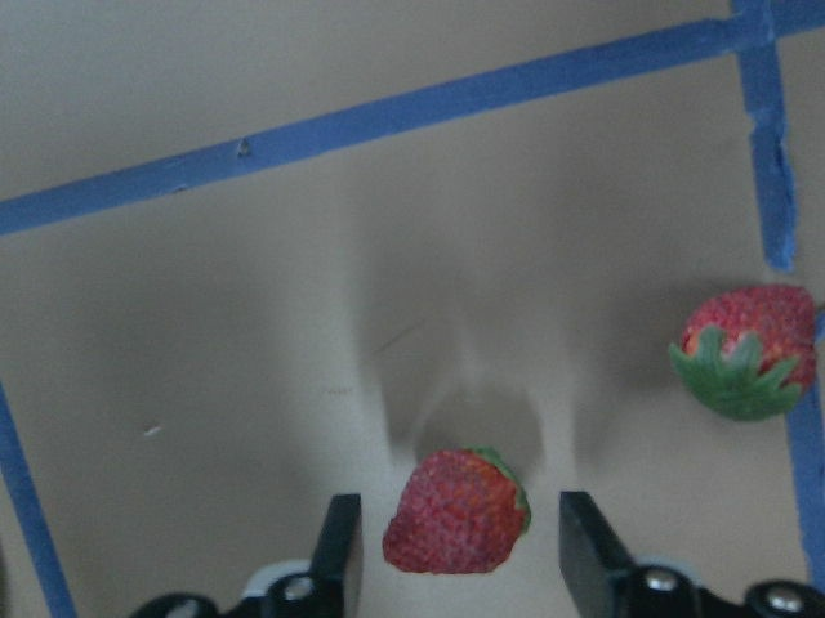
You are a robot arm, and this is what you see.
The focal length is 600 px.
Query: Up-down offset from the TCP line to the strawberry at column 462, row 515, per the wrist camera?
Result: 0.008 meters up
Query: What depth does the camera see the strawberry at column 462, row 515 at?
Result: 0.148 meters
